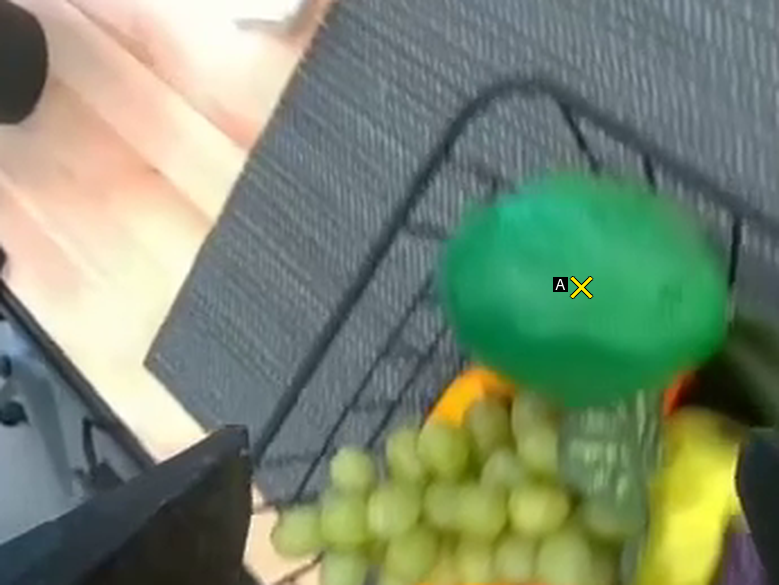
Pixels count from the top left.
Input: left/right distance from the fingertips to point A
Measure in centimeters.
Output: right 2.8cm
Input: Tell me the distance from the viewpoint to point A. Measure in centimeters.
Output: ~19.6cm
